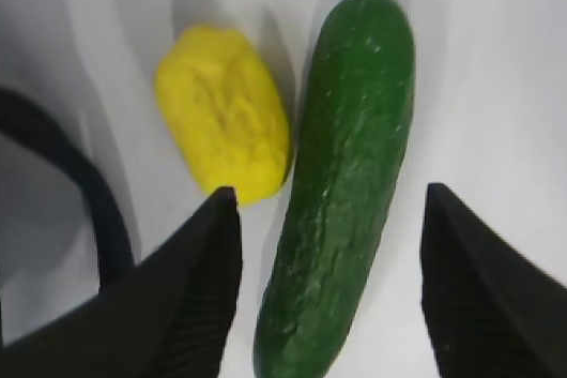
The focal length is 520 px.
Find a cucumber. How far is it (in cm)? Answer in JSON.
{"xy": [341, 194], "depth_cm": 18.2}
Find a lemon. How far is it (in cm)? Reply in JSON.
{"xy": [224, 116], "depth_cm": 18.5}
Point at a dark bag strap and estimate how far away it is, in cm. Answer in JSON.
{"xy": [90, 185], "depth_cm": 24.0}
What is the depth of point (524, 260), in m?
0.087
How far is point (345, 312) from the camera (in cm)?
20.0
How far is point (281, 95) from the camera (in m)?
0.223
